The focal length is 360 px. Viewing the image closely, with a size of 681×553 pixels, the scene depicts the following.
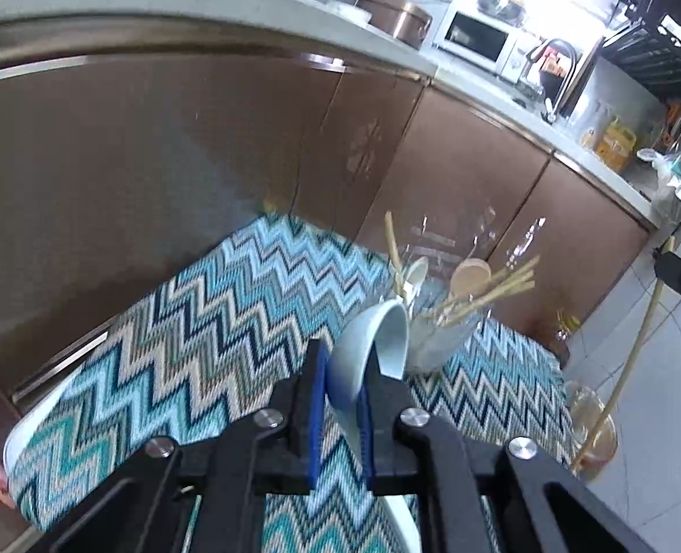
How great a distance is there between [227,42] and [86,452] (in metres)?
0.39

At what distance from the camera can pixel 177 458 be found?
0.224 feet

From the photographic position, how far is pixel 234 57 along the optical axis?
0.29 meters

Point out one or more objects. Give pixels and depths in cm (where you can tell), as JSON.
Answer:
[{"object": "zigzag-patterned table", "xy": [209, 352], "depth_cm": 34.6}, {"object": "white ceramic spoon", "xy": [376, 340]}]

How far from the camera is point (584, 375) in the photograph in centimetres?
95.3

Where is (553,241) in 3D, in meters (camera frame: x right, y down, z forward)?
(0.693, -0.104, 1.004)

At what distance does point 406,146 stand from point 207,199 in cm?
85.4

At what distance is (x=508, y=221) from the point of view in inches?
41.26

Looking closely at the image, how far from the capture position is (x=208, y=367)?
13.05 inches

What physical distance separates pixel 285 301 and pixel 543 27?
1.63m

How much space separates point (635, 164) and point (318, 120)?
1429 mm

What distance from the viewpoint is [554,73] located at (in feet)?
3.67

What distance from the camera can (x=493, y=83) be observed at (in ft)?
4.22

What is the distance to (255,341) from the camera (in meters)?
0.38

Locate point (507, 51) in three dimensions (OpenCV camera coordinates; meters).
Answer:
(0.716, -0.947, 1.162)

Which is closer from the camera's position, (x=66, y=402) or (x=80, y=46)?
(x=80, y=46)

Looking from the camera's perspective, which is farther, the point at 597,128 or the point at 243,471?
the point at 597,128

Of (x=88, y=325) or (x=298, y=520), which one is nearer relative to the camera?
(x=298, y=520)
